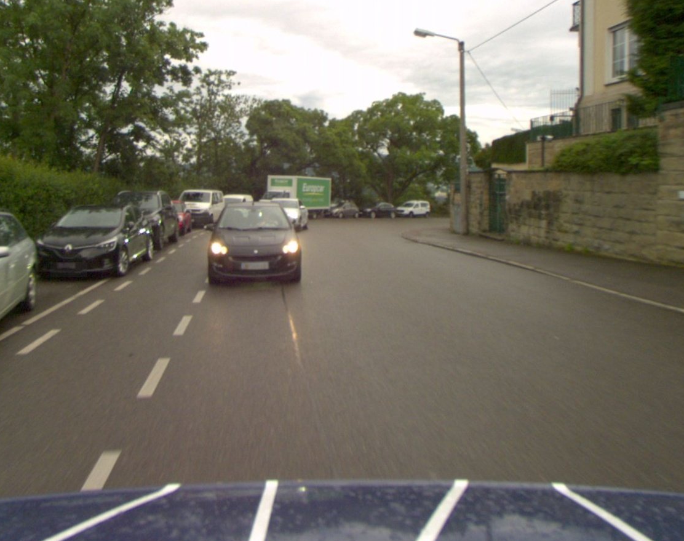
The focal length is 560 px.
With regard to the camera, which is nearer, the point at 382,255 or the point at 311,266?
the point at 311,266

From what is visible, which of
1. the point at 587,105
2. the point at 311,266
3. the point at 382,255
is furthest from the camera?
the point at 587,105

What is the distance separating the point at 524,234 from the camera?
18.5m

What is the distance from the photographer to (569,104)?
23.2 m

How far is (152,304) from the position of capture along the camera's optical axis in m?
8.77

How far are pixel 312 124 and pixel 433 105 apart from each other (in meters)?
19.4

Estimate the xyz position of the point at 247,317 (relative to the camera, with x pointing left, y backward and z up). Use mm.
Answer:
(1378, -7778, -628)

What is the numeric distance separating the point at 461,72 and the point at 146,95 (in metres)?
14.4

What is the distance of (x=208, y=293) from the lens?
959 centimetres

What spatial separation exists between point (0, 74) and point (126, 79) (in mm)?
5759

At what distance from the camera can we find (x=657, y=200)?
12721 millimetres

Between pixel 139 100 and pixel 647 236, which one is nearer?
pixel 647 236

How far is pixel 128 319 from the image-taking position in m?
7.64

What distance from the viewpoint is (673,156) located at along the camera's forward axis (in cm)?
1201

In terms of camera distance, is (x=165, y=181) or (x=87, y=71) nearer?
(x=87, y=71)

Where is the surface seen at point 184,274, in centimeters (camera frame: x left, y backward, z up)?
(351, -1192, -8)

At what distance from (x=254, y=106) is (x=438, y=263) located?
3635 centimetres

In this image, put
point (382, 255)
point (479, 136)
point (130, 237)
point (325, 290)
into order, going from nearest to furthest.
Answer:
point (325, 290) → point (130, 237) → point (382, 255) → point (479, 136)

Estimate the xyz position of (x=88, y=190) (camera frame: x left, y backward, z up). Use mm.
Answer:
(10020, -20601, 3077)

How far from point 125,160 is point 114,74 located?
4.89 m

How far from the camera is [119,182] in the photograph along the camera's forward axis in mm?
24812

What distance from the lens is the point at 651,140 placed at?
12.8 m

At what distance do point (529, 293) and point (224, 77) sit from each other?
36344mm
